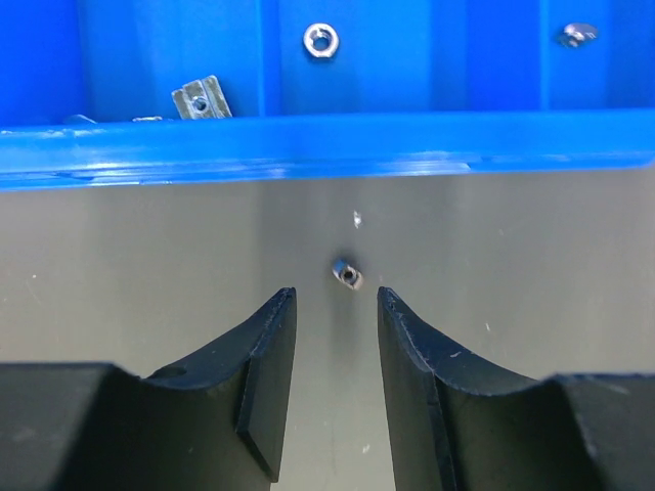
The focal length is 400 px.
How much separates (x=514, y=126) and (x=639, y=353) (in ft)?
0.522

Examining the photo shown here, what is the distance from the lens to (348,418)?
18.4 cm

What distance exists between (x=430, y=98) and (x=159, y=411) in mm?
162

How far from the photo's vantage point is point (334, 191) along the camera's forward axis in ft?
0.579

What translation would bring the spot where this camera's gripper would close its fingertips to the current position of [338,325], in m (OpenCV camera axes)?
(0.002, 0.017, 0.032)

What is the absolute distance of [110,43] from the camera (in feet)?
0.540

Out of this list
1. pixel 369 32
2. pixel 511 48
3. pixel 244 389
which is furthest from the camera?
pixel 369 32

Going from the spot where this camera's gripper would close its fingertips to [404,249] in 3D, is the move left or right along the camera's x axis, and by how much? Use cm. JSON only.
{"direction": "right", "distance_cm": 3.1}

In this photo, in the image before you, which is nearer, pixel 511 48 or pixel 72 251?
pixel 511 48

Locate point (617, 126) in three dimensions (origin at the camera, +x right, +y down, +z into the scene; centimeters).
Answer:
(6.8, -2.9, 9.4)

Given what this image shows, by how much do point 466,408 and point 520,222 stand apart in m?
0.154

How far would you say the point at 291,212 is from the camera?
17.7 centimetres

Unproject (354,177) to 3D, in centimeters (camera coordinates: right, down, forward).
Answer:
(1.0, -3.0, 17.6)

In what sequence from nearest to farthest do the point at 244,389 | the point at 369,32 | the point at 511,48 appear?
the point at 244,389, the point at 511,48, the point at 369,32

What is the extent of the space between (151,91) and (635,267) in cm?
23.0

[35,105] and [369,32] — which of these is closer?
[35,105]

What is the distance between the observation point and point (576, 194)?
18.0 centimetres

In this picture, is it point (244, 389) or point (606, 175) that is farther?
point (606, 175)

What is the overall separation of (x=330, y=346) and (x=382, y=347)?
6.0 cm

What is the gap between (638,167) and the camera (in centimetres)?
18.0

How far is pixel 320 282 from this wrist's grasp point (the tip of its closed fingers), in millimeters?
31

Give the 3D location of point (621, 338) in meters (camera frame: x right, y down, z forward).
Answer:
(0.136, 0.043, 0.186)

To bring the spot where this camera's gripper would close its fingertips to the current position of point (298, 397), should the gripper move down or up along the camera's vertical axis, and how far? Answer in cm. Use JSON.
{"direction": "down", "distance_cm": 5.0}

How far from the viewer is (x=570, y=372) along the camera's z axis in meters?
0.187

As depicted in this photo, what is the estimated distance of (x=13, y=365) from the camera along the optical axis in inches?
1.39

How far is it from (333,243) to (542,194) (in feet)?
0.320

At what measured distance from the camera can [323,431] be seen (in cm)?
18.4
